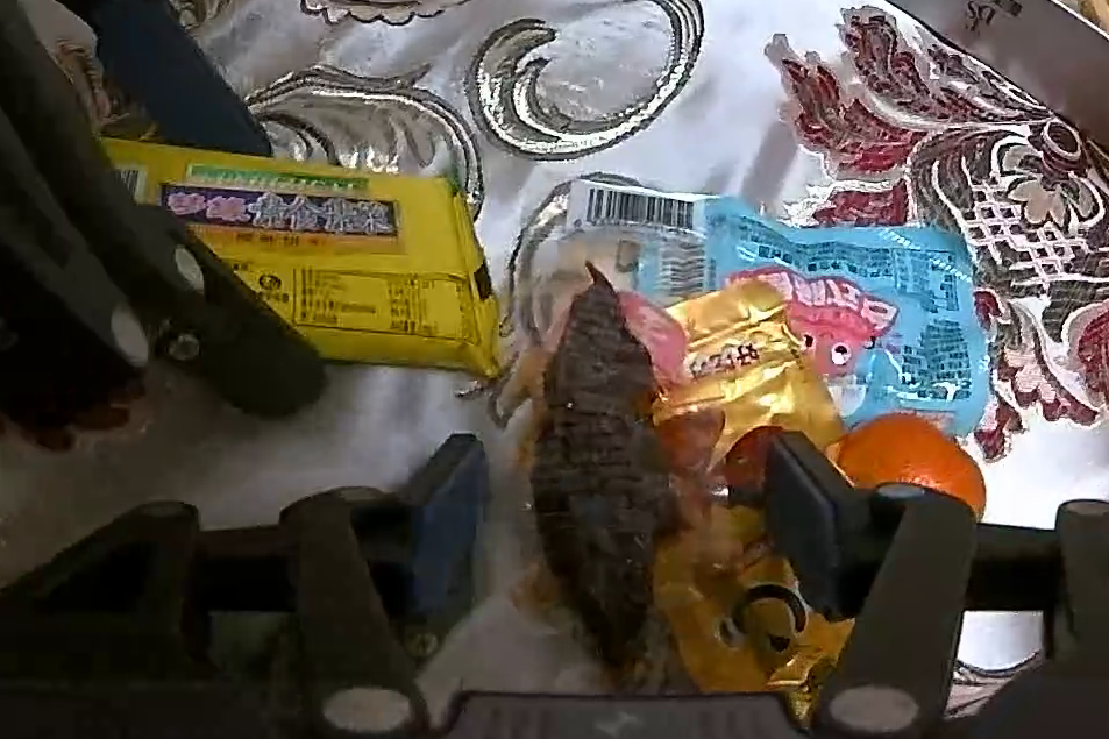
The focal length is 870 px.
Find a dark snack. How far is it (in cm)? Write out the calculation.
Position in the image: (603, 468)
Opposite edges: (531, 484), (664, 459)
Size in pixels = √((664 − 531)² + (484 − 459)²) = 135 px
Actual size ≈ 2.5 cm
Distance from the camera = focal length × actual size / size in pixels = 870 × 2.5 / 135 = 16.1 cm
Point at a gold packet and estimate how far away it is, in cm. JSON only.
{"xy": [737, 375], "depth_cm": 17.7}
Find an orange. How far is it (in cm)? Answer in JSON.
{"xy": [917, 456], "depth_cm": 16.6}
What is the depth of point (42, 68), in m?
0.091
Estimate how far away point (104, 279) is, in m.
0.085
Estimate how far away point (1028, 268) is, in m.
0.215
